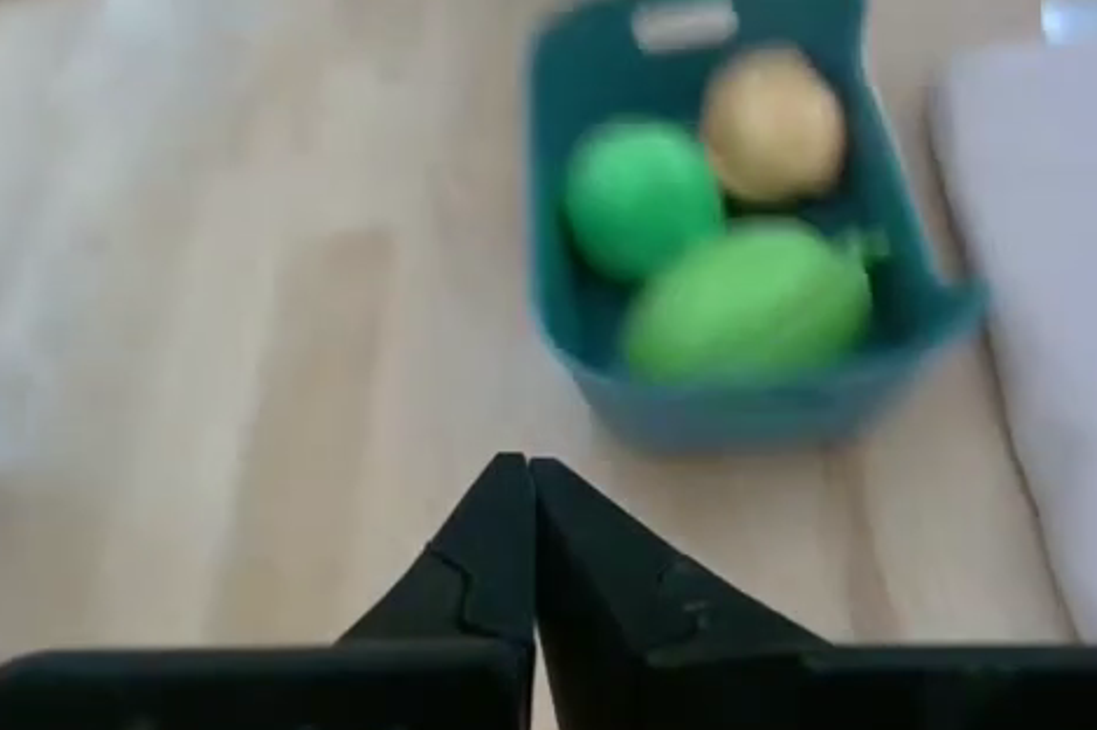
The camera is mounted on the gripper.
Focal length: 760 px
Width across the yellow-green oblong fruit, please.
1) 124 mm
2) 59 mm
2
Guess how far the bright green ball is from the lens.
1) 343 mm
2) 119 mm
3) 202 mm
3
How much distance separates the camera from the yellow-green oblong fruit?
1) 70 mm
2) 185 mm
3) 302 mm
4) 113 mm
2
